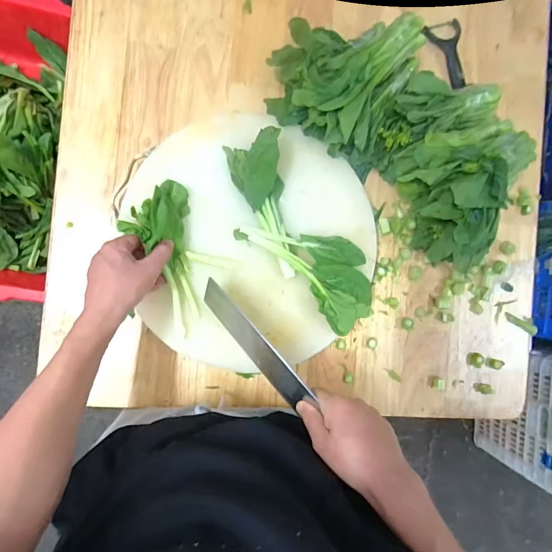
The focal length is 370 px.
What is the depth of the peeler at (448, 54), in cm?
62.9
